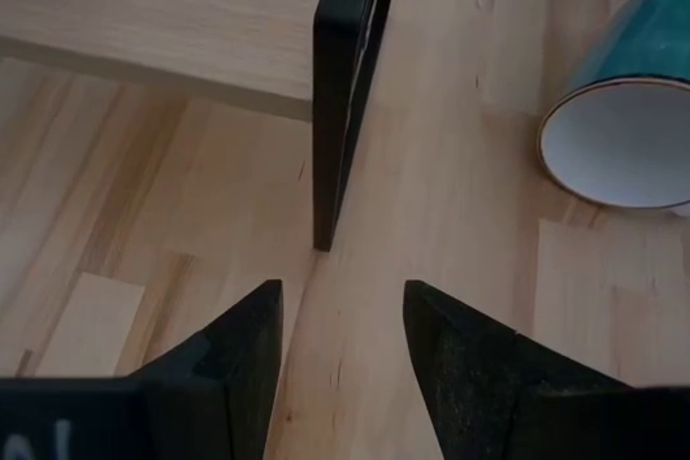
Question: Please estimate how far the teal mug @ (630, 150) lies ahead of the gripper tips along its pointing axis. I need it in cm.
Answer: 14.8 cm

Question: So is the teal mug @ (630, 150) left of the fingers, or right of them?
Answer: right

